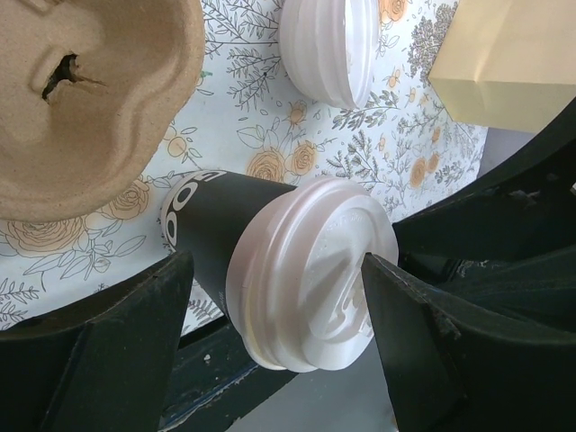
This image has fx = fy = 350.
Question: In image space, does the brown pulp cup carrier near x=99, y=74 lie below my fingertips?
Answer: no

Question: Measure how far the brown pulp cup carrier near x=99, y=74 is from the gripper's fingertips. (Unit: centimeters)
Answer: 9.9 centimeters

